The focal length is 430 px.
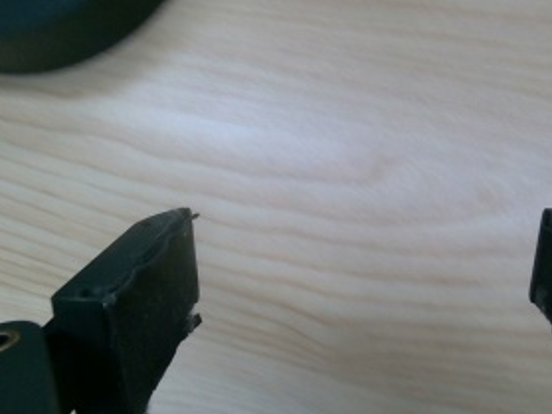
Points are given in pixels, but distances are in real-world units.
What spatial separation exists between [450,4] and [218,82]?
0.097 meters

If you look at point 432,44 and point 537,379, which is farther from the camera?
point 432,44

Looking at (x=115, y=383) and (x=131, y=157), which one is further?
(x=131, y=157)

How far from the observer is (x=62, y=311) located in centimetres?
6.8

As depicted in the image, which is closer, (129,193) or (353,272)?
(353,272)

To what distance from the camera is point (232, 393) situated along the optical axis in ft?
0.525

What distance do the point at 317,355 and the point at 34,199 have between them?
0.130 m

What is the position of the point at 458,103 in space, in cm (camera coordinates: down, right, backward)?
(-3.9, 7.0, -15.7)

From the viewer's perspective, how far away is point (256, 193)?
168 millimetres

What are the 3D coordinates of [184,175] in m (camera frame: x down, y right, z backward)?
(-0.012, -0.035, -0.175)

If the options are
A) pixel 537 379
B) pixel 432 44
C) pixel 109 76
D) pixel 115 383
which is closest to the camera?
pixel 115 383

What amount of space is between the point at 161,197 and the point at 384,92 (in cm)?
9.7

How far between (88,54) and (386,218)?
13.9cm

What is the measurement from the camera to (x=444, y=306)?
148mm

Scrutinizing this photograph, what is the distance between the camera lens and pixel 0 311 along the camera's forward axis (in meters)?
0.183

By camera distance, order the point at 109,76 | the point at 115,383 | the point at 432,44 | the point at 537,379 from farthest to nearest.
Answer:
the point at 109,76 > the point at 432,44 > the point at 537,379 > the point at 115,383

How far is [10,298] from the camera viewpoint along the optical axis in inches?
7.19

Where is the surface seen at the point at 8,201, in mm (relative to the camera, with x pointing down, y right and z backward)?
(-2, -108, -189)

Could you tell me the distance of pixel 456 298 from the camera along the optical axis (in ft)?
0.485

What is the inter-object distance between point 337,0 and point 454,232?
104 millimetres

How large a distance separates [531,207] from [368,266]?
0.063 meters

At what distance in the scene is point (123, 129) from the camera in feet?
0.602

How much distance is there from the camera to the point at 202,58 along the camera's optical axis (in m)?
0.181
